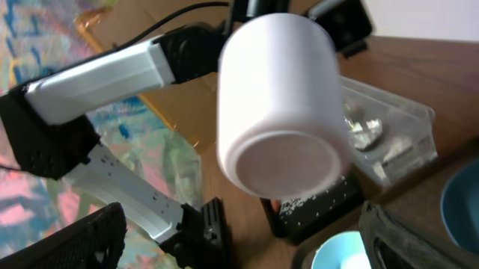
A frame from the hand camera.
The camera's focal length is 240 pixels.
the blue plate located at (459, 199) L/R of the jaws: right
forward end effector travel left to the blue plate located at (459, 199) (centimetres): 18.9
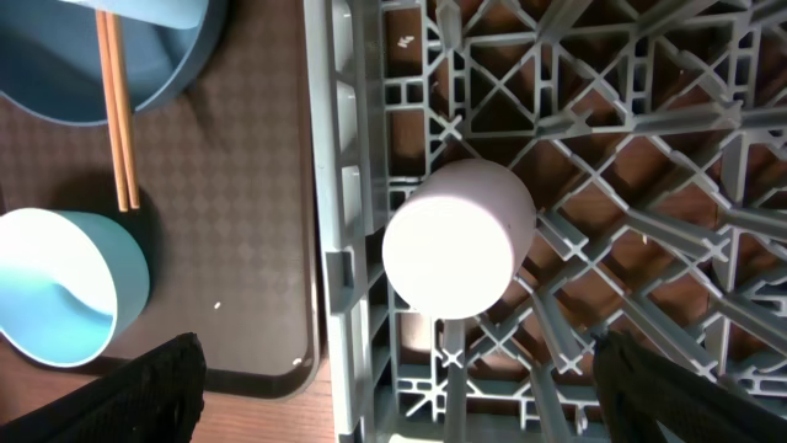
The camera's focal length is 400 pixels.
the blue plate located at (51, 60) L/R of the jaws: left
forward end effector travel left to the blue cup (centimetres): 21.1
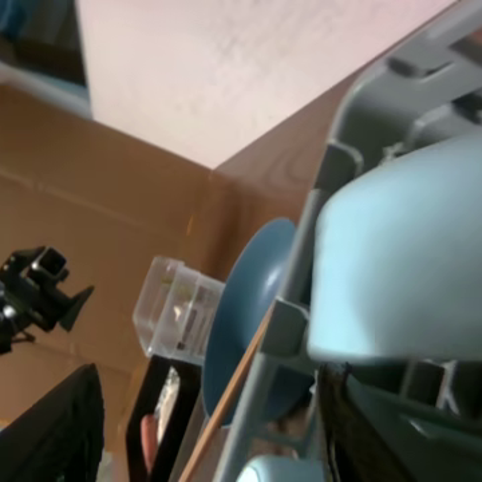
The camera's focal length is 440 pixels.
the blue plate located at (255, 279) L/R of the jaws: right
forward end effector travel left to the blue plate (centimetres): 35.4
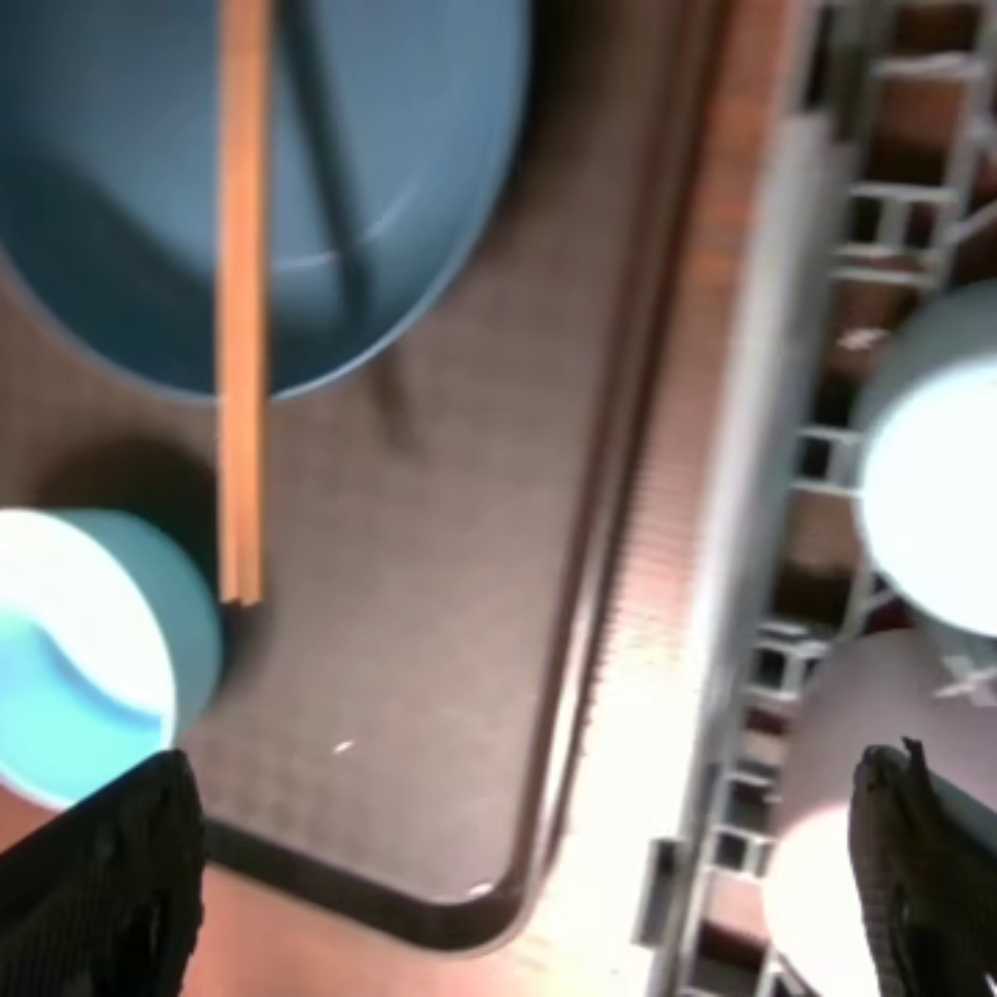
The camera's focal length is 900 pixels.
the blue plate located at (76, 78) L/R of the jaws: left
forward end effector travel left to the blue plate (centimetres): 27.1
